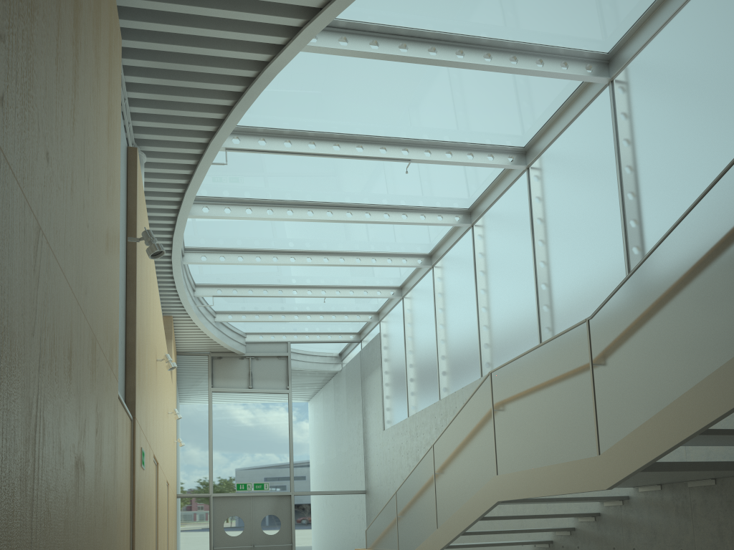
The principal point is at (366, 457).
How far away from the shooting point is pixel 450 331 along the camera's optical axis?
10671mm

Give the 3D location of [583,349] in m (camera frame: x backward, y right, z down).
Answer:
(-4.47, 1.59, -0.79)

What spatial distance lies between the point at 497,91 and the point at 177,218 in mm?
4240

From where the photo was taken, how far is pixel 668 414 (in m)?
3.65

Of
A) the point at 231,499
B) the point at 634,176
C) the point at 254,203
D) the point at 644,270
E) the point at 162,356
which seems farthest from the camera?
the point at 231,499

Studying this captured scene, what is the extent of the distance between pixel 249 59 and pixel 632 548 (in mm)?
5856

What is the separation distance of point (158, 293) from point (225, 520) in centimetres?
853

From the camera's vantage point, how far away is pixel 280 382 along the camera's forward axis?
1566 centimetres

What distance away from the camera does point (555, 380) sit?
4.83m

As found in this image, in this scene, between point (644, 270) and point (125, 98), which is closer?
point (644, 270)

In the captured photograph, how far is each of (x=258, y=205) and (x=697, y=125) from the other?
5.73 metres

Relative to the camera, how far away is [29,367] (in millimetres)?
1531

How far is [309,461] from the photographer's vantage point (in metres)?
15.6

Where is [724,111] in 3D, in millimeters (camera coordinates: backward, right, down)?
(-5158, 3026, -2931)

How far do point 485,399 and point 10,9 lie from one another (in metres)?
5.02

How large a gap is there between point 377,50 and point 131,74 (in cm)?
227

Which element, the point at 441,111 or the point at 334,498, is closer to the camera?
the point at 441,111

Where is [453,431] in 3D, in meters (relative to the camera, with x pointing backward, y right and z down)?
(-6.72, 0.95, -0.28)

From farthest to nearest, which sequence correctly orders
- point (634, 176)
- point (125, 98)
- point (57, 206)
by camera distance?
point (634, 176), point (125, 98), point (57, 206)

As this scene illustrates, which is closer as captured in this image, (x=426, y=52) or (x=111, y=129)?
(x=111, y=129)

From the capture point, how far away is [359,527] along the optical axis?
1571 centimetres

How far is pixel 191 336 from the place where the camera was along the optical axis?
1367cm

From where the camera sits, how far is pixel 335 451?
621 inches
